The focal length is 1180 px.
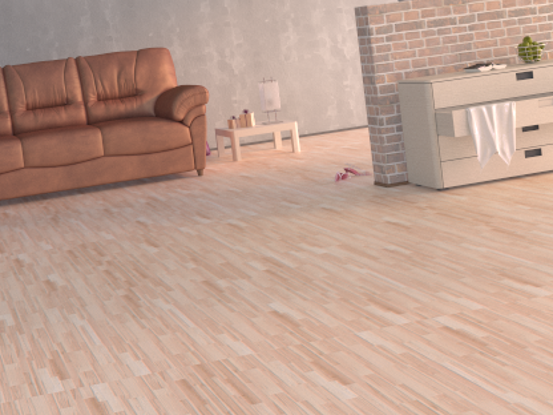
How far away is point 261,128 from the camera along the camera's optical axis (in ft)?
30.3

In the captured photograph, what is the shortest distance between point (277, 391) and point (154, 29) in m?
7.09

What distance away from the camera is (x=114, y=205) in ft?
24.6

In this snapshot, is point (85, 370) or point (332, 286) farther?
point (332, 286)

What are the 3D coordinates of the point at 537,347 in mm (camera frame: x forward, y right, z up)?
(3440, 742, -395)

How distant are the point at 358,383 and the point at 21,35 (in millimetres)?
7083

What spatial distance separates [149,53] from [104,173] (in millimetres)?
1268

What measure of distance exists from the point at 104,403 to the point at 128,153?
505cm

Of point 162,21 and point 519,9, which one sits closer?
point 519,9

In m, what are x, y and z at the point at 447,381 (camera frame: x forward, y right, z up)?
(3.24, 0.46, -0.46)

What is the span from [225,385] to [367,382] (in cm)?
42

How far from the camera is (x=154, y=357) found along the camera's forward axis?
3816 mm

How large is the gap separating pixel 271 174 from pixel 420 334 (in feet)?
14.6

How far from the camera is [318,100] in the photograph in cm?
1054

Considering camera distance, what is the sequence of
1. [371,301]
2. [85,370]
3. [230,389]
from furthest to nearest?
[371,301]
[85,370]
[230,389]

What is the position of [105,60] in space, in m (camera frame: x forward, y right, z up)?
(8.99, -1.32, 1.13)

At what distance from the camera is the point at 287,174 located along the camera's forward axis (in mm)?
7993

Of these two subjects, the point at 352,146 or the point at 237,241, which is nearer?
the point at 237,241

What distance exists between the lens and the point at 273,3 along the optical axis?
10313 millimetres

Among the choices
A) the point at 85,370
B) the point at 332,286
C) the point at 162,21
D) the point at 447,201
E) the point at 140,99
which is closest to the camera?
the point at 85,370

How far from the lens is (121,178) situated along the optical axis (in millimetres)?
8332

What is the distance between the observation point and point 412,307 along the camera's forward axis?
405 centimetres

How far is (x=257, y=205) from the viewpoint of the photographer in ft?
22.2
